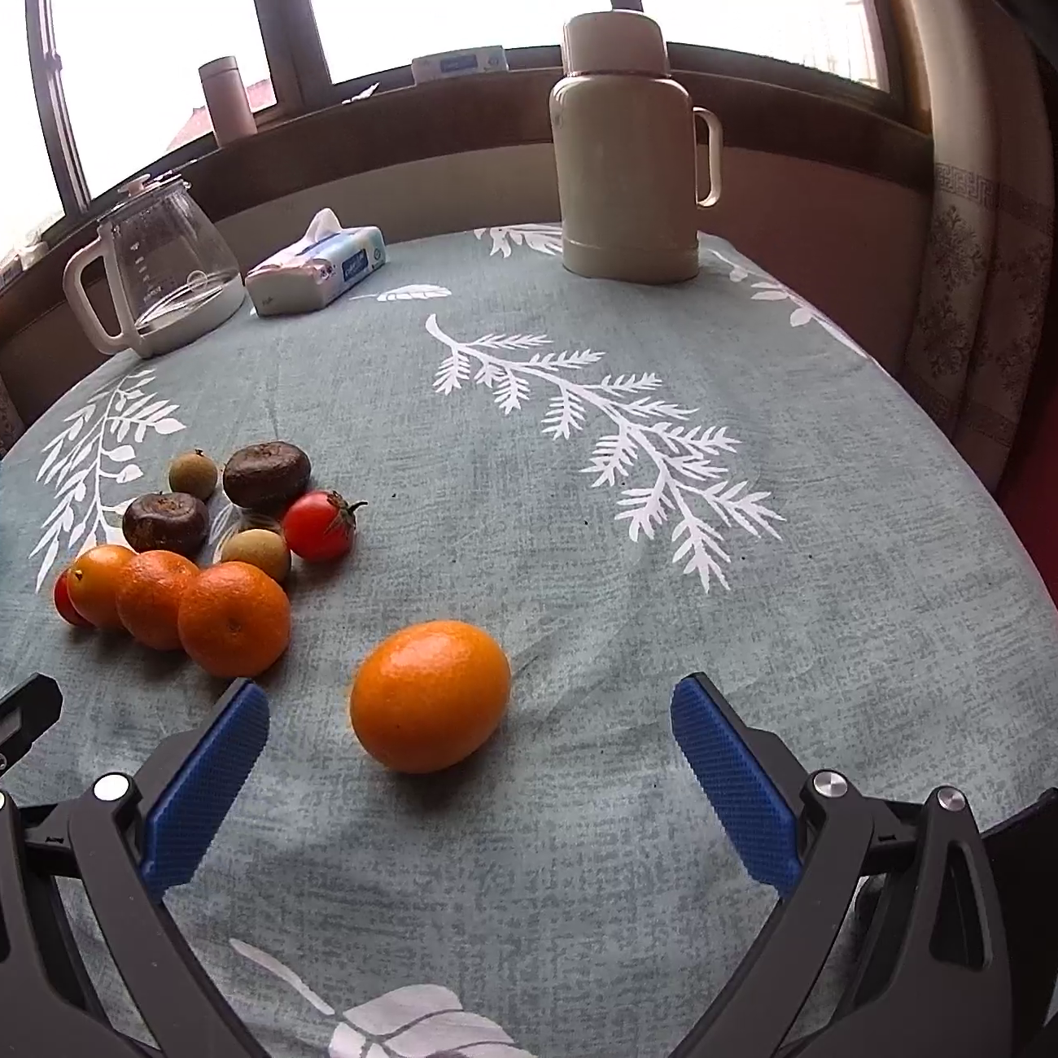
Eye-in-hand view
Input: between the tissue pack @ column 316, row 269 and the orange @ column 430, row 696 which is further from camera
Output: Of the pair the tissue pack @ column 316, row 269 and the orange @ column 430, row 696, the one farther out is the tissue pack.
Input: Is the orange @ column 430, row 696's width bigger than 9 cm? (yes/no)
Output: no
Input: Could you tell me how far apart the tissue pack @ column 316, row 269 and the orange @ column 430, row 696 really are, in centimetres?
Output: The tissue pack @ column 316, row 269 and the orange @ column 430, row 696 sit about 41.6 cm from each other.
